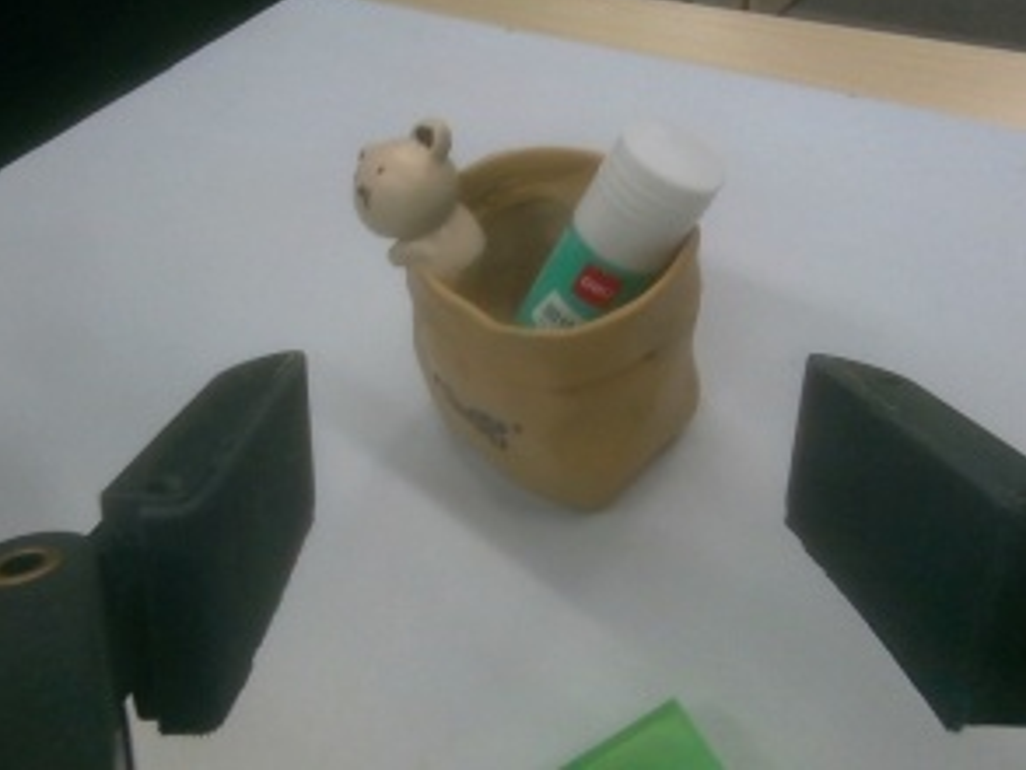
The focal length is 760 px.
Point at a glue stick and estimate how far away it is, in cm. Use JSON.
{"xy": [656, 183], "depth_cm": 16.2}
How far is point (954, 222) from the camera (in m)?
0.27
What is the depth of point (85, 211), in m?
0.39
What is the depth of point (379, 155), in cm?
18.2
